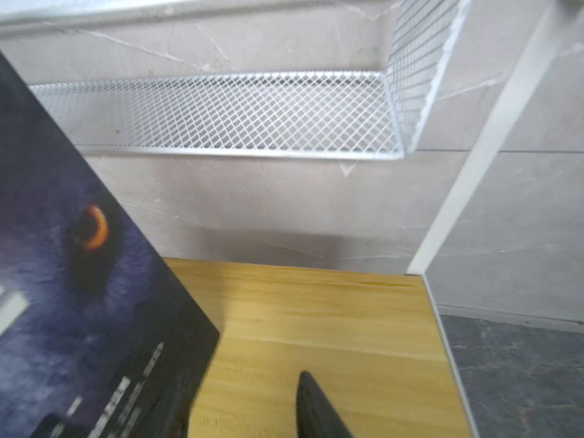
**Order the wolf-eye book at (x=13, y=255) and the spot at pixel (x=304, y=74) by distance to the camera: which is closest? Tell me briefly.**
The wolf-eye book at (x=13, y=255), it seems.

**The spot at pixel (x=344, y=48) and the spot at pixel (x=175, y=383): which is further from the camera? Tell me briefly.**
Farther: the spot at pixel (x=344, y=48)

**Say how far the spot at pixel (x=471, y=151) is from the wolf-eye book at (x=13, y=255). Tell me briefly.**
About 7.8 inches, straight-line.

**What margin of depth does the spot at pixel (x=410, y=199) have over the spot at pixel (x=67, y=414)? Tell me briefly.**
10.2 inches, approximately.

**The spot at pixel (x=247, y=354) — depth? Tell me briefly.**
The spot at pixel (x=247, y=354) sits about 6.7 inches away.

